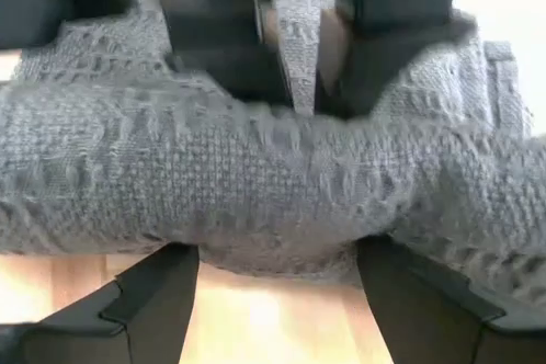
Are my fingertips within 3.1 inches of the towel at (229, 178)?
yes
